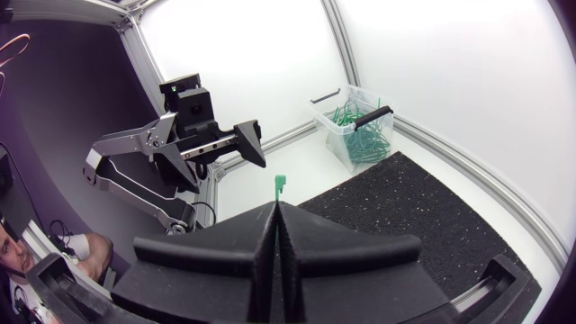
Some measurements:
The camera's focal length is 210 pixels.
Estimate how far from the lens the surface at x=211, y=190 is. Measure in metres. 0.713 m
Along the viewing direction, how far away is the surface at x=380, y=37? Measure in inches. 20.9 in
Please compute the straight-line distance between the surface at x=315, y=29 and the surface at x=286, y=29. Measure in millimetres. 117 mm
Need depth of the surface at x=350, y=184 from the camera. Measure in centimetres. 51.7 cm
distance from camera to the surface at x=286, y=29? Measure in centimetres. 67.5 cm
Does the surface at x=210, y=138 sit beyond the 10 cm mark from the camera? yes
